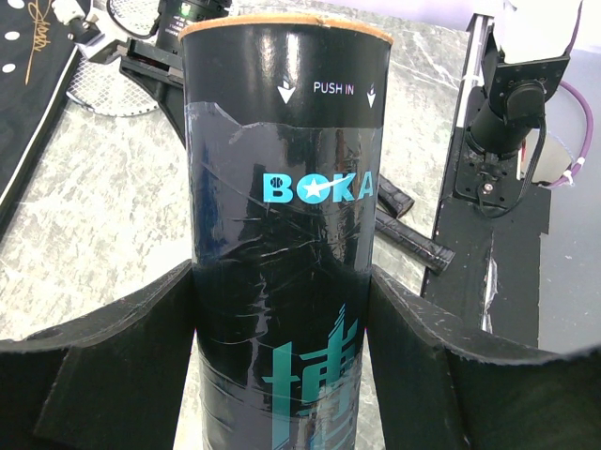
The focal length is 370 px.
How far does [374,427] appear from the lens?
0.324m

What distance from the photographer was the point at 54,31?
21.33 inches

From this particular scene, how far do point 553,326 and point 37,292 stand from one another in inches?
20.88

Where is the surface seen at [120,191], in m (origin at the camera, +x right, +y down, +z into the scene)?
(-0.216, -0.043, 0.442)

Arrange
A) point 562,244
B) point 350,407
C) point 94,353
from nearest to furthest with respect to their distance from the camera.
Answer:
point 94,353 < point 350,407 < point 562,244

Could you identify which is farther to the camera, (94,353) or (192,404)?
(192,404)

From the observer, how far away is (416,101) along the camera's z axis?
20.57 inches

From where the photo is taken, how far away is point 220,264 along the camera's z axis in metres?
0.108

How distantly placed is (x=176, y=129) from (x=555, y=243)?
432 millimetres

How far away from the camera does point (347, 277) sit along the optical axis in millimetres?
112

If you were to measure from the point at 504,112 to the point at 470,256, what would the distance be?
158 millimetres

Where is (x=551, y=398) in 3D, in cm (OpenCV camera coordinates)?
(3.0, 2.1, 4.4)

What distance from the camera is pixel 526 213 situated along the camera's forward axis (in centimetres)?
42.8

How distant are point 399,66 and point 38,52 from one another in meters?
0.528

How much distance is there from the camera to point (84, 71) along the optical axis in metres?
0.542

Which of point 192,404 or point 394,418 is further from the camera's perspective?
point 192,404

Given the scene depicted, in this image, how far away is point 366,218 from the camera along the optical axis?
11.4 centimetres

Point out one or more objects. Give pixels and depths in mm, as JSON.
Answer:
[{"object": "dark tube", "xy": [281, 141], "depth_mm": 94}]
